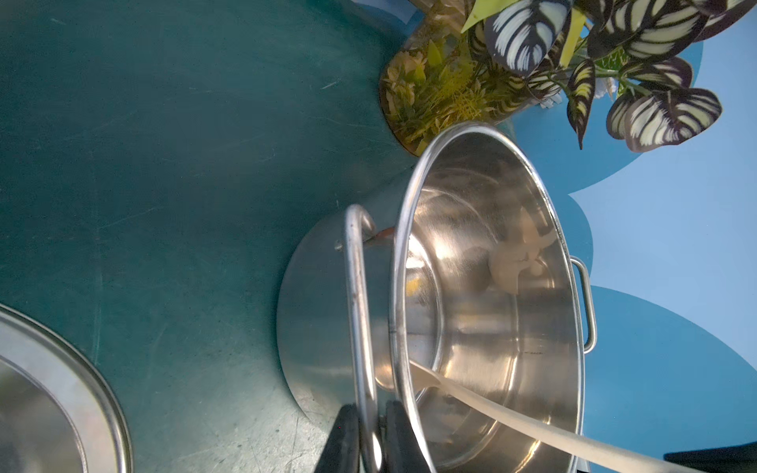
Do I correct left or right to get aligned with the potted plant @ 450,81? Right.
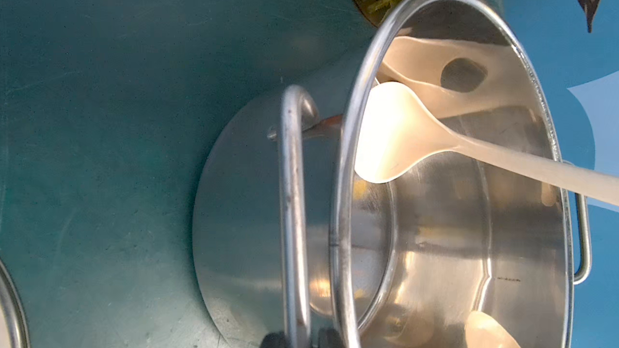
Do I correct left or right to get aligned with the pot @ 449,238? Right.
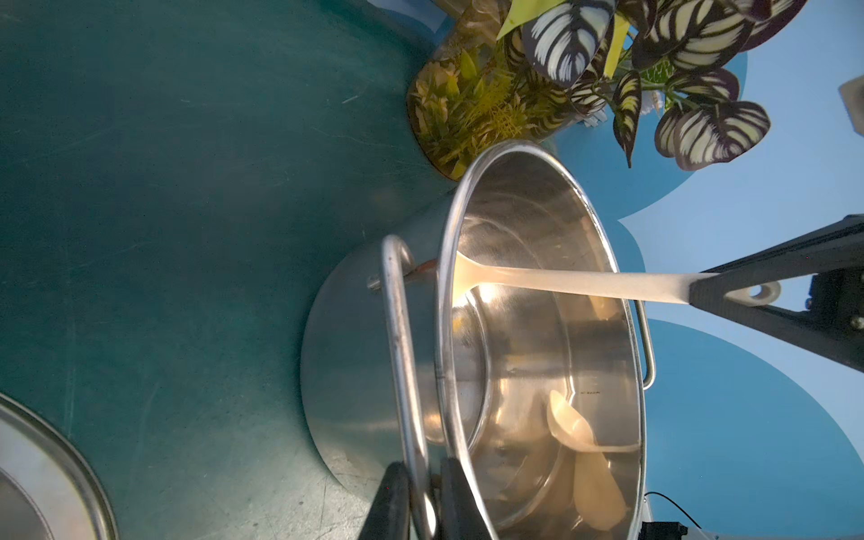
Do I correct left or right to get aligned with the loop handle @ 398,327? Left.
